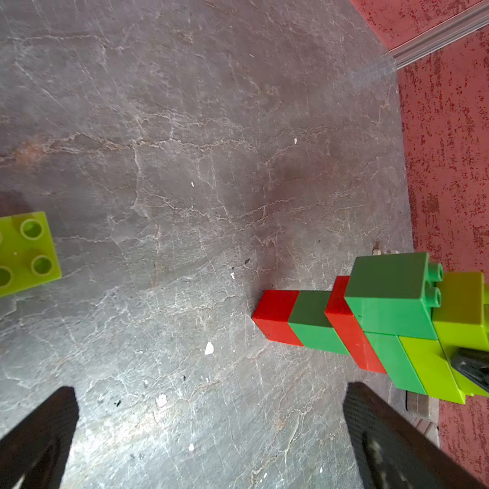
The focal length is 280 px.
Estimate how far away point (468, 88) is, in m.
0.577
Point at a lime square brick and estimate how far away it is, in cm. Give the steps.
Position in the image: (9, 245)
Endpoints: (1, 217), (22, 289)
Span in pixels = √((22 - 1)² + (289 - 217)²) = 75 px
Actual span ≈ 3.1 cm
Distance from the camera = focal length · actual span / span in pixels = 280 · 3.1 / 75 = 11.6 cm
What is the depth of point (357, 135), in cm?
45.1
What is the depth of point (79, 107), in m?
0.166
